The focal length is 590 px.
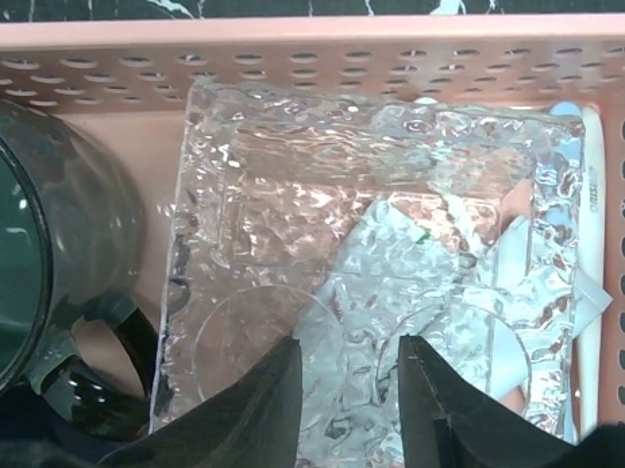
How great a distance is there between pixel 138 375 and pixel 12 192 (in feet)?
0.265

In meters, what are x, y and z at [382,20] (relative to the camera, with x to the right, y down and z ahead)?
(0.018, -0.054, 0.150)

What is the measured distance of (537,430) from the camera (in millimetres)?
80

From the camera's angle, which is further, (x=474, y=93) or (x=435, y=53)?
(x=474, y=93)

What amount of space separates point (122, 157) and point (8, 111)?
0.072 metres

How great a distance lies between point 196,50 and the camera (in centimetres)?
15.7

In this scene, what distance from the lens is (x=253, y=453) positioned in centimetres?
7.7

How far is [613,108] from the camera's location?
0.716ft

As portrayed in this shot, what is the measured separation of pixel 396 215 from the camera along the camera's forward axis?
0.218 m

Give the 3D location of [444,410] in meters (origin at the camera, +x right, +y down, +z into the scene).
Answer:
(0.021, 0.028, 0.090)

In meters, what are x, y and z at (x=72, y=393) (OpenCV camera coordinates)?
(-0.064, 0.043, 0.158)

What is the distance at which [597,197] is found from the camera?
224 mm

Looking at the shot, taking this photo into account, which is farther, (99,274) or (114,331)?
(114,331)

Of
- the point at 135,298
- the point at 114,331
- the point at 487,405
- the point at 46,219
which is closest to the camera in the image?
the point at 487,405

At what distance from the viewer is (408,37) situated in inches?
5.92

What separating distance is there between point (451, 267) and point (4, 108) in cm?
15.2

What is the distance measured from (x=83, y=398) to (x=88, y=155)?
0.076m

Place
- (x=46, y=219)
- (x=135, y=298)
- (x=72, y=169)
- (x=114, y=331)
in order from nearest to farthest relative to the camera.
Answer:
(x=46, y=219)
(x=72, y=169)
(x=114, y=331)
(x=135, y=298)

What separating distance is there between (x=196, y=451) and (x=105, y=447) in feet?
0.337

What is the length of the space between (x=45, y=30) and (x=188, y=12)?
9.0cm

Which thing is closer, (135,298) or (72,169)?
(72,169)

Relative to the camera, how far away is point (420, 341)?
137 millimetres

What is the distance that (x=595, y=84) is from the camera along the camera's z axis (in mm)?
202
